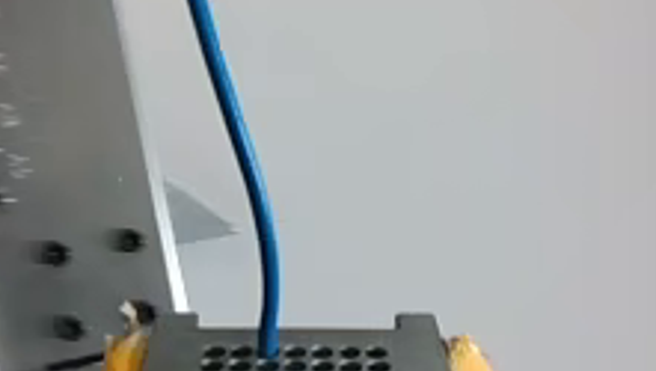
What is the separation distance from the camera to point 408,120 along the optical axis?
0.407m

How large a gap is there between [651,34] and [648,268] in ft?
0.369

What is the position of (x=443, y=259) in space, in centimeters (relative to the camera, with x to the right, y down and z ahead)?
(5.3, 3.4, 41.4)

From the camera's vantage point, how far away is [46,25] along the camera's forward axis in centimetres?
35.1

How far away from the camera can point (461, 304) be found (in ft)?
1.369

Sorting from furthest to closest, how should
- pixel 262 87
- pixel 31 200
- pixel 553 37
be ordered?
pixel 553 37 → pixel 262 87 → pixel 31 200

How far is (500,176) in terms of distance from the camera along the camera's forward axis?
417mm

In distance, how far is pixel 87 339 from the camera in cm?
35.3

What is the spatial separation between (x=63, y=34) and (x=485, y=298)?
0.221m

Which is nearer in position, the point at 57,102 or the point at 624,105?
the point at 57,102

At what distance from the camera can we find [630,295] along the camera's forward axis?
0.445 metres

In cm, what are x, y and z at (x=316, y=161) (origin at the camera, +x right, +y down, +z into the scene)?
(-0.5, -1.1, 39.8)

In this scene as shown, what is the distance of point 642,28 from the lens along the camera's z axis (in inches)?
17.11

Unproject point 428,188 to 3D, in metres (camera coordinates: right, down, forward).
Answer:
(0.046, 0.001, 0.411)

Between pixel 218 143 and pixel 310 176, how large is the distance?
0.044 m

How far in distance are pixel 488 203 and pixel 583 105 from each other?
0.211ft

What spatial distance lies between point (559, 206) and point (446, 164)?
0.193 feet

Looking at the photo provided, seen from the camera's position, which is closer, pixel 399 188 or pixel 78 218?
pixel 78 218

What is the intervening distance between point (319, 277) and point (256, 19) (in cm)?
11.6

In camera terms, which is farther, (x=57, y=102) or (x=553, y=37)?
(x=553, y=37)

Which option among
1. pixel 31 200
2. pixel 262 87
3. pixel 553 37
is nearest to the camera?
pixel 31 200

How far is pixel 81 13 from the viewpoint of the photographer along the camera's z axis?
1.163 feet

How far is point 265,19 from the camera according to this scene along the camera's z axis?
0.390 meters
